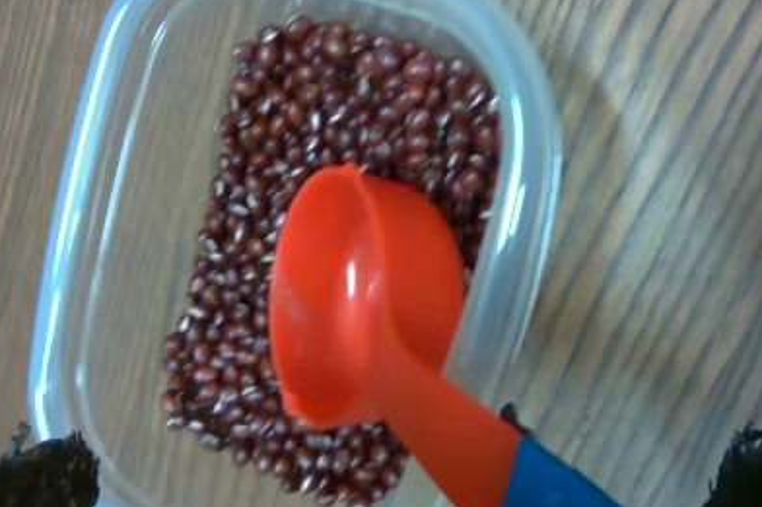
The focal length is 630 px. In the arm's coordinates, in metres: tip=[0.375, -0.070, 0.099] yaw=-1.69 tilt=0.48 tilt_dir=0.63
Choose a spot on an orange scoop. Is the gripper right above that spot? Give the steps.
Orange scoop: pixel (391, 292)
Spot straight below the gripper: (443, 433)
Gap right in the picture: about -0.021 m
Gap up in the picture: about 0.021 m
Picture right, in the arm's axes = (cos(yaw), sin(yaw)) = (cos(-1.69), sin(-1.69)) = (-0.119, -0.993)
Picture up, in the arm's axes = (-sin(yaw), cos(yaw)) = (0.993, -0.119)
Move = gap right * picture right + gap up * picture up = -0.021 * (-0.119, -0.993) + 0.021 * (0.993, -0.119) = (0.023, 0.018) m
New position = tip + move = (0.375, -0.070) + (0.023, 0.018) = (0.398, -0.052) m
Length of the move = sqrt(0.023^2 + 0.018^2) = 0.029 m
Lined up (within 0.02 m)? 0.029 >= 0.02, so no
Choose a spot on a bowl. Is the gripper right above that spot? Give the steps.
Bowl: pixel (102, 315)
Spot straight below the gripper: (443, 433)
Gap right in the picture: about -0.110 m
Gap up in the picture: about 0.008 m
Picture right, in the arm's axes = (cos(yaw), sin(yaw)) = (cos(-1.69), sin(-1.69)) = (-0.119, -0.993)
Picture up, in the arm's axes = (-sin(yaw), cos(yaw)) = (0.993, -0.119)
Move = gap right * picture right + gap up * picture up = -0.110 * (-0.119, -0.993) + 0.008 * (0.993, -0.119) = (0.021, 0.108) m
New position = tip + move = (0.375, -0.070) + (0.021, 0.108) = (0.396, 0.038) m
Length of the move = sqrt(0.021^2 + 0.108^2) = 0.110 m
Lined up (within 0.02 m)? 0.110 >= 0.02, so no
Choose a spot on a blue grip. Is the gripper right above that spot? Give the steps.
Blue grip: pixel (553, 492)
Spot straight below the gripper: (443, 433)
Gap right in the picture: about 0.019 m
Gap up in the picture: about -0.003 m
Picture right, in the arm's axes = (cos(yaw), sin(yaw)) = (cos(-1.69), sin(-1.69)) = (-0.119, -0.993)
Picture up, in the arm's axes = (-sin(yaw), cos(yaw)) = (0.993, -0.119)
Move = gap right * picture right + gap up * picture up = 0.019 * (-0.119, -0.993) + (-0.003) * (0.993, -0.119) = (-0.005, -0.019) m
New position = tip + move = (0.375, -0.070) + (-0.005, -0.019) = (0.370, -0.089) m
Length of the move = sqrt((-0.005)^2 + (-0.019)^2) = 0.01965 m
Lined up (within 0.02 m)? 0.01965 < 0.02, so yes
